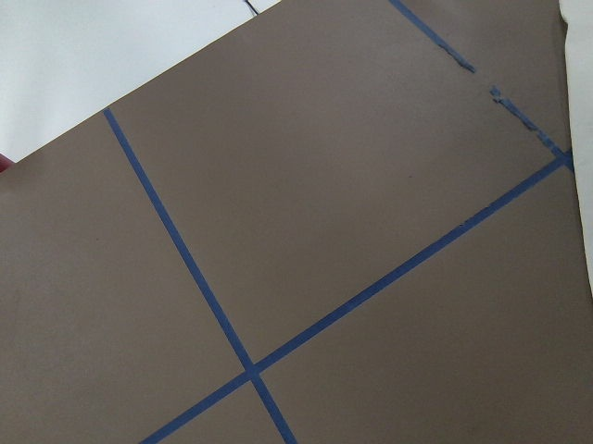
Query: depth check: the spot at pixel (186, 18) vs the spot at pixel (388, 253), which is farther
Result: the spot at pixel (186, 18)
Query: Is the distance from the camera to the spot at pixel (457, 51) greater than the distance to the spot at pixel (295, 346)? Yes or no?
Result: yes
Query: Estimate the camera's range to the spot at pixel (358, 263). No need to be exact.
Result: 457 mm
Query: how far away is the spot at pixel (99, 314) from the camera in this shot
No need to be exact.
Result: 480 mm
